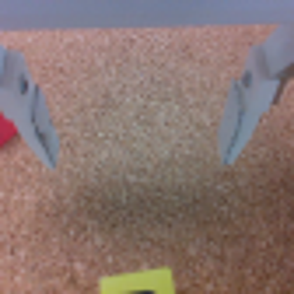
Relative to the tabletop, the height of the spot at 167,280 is three centimetres.
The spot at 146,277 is three centimetres above the tabletop.
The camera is twenty-one centimetres above the tabletop.
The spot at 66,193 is zero centimetres above the tabletop.
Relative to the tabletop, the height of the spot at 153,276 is three centimetres.
